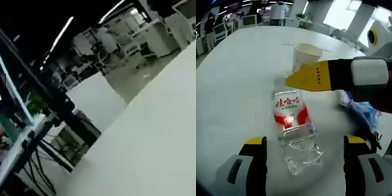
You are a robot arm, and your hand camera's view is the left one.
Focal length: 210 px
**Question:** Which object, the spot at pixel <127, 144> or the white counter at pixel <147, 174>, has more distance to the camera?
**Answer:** The spot at pixel <127, 144>.

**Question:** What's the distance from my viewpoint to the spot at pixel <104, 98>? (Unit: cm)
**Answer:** 207.0 cm.

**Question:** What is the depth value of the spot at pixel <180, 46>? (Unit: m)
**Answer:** 3.937 m.

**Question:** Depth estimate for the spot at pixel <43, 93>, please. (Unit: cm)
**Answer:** 58.9 cm.

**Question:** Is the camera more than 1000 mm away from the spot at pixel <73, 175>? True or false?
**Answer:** False.

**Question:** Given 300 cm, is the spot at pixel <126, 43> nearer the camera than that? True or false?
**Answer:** False.

